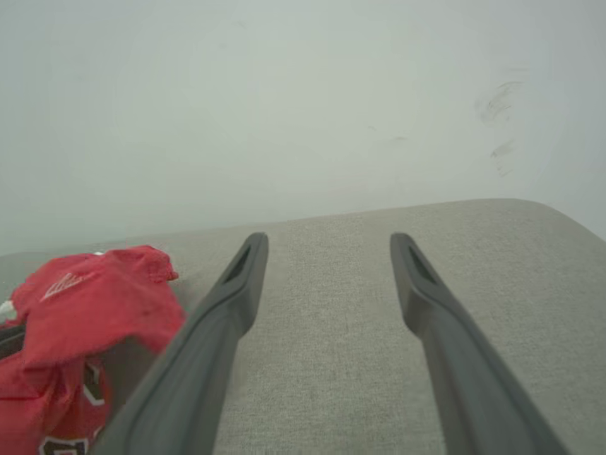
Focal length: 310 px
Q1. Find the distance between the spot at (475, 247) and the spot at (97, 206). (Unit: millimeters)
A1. It's about 710 mm.

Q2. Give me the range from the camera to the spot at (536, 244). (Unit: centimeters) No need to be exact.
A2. About 33 cm from the camera.

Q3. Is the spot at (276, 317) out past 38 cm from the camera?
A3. nope

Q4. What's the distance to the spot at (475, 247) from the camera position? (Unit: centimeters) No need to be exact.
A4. 34 cm.

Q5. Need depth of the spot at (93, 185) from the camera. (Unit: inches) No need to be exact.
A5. 25 in or so.

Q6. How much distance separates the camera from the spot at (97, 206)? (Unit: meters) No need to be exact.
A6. Its depth is about 0.67 m.

